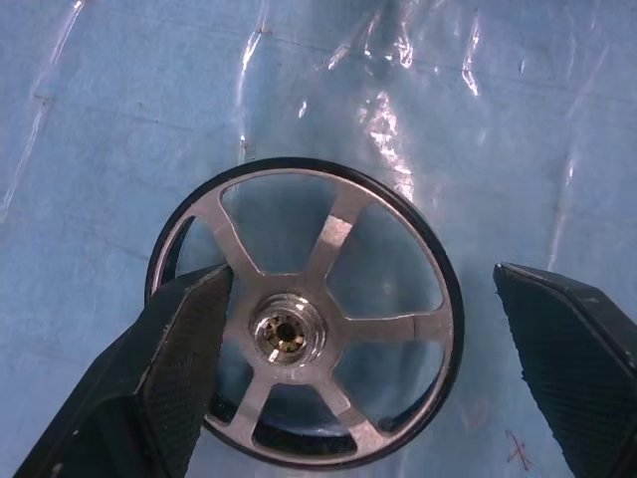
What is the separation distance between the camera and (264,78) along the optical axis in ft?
0.427

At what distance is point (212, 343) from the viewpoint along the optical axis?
0.279ft

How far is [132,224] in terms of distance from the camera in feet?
0.430

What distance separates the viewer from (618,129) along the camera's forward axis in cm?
12.5

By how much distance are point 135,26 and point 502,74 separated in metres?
0.126

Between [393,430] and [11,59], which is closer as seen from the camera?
[393,430]

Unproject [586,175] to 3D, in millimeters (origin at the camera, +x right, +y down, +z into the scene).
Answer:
(86, -22, 124)

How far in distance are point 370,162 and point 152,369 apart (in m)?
0.090

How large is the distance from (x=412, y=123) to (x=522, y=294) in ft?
0.214

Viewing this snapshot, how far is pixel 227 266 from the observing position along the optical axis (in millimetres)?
95

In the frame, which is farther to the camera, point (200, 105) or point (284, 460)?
point (200, 105)

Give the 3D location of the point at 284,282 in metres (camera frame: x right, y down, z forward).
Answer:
(-0.009, 0.010, 0.095)

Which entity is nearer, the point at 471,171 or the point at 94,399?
the point at 94,399

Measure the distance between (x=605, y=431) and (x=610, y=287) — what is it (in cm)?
7.6

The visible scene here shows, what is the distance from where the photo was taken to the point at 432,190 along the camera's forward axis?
124 millimetres

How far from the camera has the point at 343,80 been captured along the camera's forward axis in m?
0.128

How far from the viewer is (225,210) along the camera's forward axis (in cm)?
9.7

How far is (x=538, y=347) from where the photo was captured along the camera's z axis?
8.3 cm

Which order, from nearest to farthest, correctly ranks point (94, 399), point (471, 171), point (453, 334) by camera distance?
1. point (94, 399)
2. point (453, 334)
3. point (471, 171)

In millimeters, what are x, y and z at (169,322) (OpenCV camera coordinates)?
(-26, 14, 68)

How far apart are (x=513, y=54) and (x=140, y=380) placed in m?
0.140

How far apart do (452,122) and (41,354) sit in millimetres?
158

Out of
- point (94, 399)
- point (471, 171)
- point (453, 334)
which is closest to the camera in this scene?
point (94, 399)
